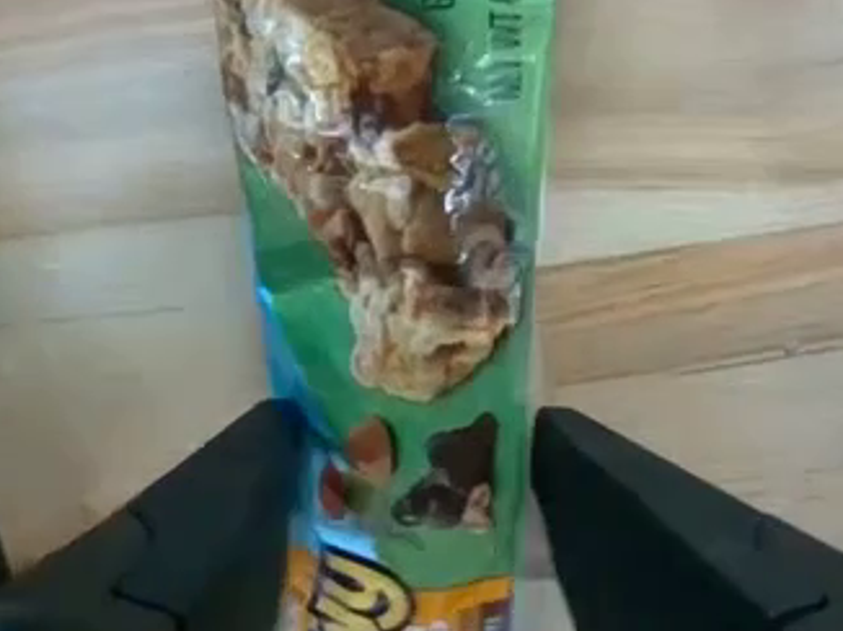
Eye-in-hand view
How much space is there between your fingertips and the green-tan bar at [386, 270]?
My estimate: 3.1 centimetres.
